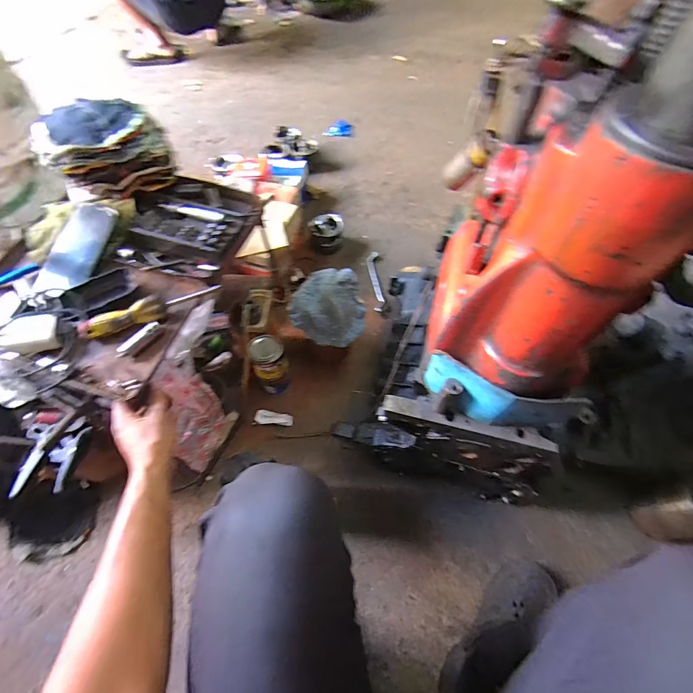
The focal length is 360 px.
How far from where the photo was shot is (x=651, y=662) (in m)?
0.303

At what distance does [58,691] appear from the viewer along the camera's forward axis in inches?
10.71

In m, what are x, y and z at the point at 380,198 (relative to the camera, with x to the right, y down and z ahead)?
(0.114, -0.494, 1.203)

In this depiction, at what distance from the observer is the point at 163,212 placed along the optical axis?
23.81 inches

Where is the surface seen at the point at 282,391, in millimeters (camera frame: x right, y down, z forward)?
(-154, 108, 866)

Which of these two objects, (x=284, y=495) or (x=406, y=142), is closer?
(x=284, y=495)

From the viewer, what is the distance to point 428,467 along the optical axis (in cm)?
74.3

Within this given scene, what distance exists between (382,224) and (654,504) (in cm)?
93.3

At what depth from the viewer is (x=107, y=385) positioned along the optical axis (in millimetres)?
486

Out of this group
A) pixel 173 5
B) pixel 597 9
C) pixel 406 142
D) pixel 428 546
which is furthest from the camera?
pixel 173 5

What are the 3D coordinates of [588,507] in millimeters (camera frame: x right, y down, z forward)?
(477, 318, 711)

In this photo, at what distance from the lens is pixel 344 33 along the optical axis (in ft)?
6.579

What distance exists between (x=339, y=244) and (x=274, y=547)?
894 mm

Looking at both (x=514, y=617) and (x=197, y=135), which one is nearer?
(x=514, y=617)

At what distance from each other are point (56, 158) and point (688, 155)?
0.736 metres

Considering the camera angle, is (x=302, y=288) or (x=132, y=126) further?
(x=302, y=288)

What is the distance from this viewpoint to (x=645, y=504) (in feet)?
2.224

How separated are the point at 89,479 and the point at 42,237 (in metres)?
0.472

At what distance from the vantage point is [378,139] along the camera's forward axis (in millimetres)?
1424

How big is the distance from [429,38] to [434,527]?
7.614ft

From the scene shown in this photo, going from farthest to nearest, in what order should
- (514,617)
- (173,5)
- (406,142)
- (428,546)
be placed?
(173,5) > (406,142) > (428,546) > (514,617)

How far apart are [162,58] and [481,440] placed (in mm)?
2170

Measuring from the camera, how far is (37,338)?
0.497m
